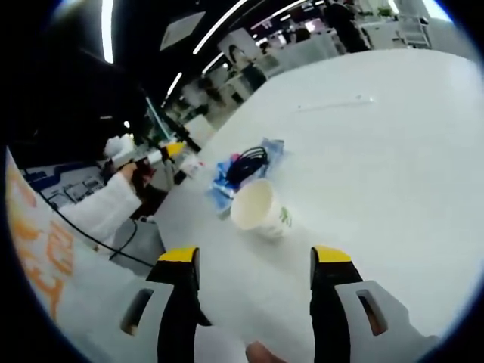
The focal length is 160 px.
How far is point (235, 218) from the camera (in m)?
0.20
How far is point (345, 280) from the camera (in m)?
0.06
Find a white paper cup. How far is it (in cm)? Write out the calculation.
Pixel: (258, 212)
Endpoints: (242, 187), (275, 238)
Size in pixels = sqrt((275 - 242)**2 + (238 - 187)**2) = 61 px
Physical size ~ 8.5 cm
Distance = focal length * physical size / size in pixels = 160 * 8.5 / 61 = 22.3 cm
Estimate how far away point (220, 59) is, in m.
3.69
